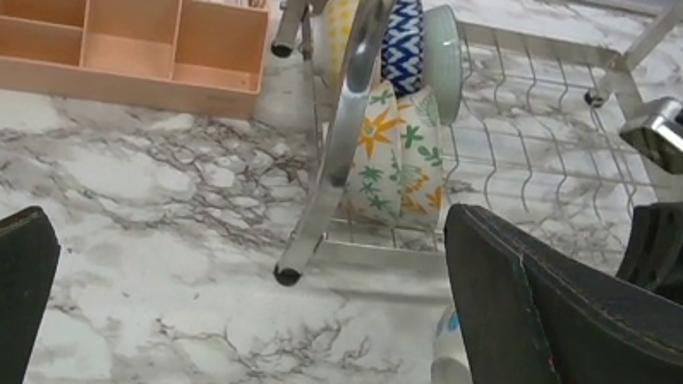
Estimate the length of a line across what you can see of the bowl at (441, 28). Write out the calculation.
True size: about 10.7 cm
Edge pixels: (444, 7), (444, 126)
Apparent size = 126 - 7 = 119 px
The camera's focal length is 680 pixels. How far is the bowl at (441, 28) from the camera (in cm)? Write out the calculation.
Depth = focal length * true size / apparent size = 680 * 10.7 / 119 = 61.1 cm
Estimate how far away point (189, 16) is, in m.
0.623
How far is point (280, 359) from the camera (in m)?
0.526
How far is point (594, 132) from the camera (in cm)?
77.2
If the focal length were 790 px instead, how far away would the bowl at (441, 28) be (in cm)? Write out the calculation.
Depth = focal length * true size / apparent size = 790 * 10.7 / 119 = 71.0 cm
